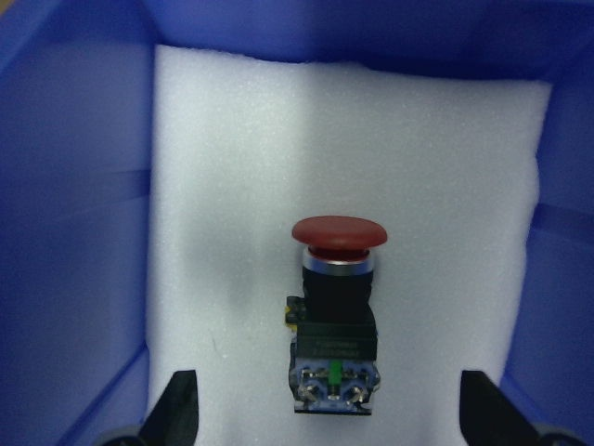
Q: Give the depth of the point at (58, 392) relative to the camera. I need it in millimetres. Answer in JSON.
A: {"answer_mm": 135}
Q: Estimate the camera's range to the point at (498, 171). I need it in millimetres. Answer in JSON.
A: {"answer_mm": 191}
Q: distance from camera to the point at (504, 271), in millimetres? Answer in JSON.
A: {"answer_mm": 198}
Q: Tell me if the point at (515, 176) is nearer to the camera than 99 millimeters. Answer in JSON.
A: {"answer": false}
